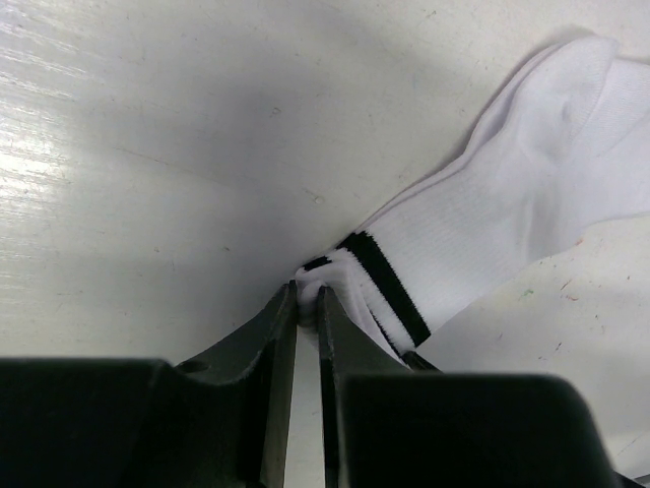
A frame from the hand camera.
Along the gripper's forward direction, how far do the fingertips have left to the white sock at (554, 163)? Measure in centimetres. 6.1 centimetres.
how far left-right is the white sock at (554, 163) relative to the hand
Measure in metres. 0.108 metres right.
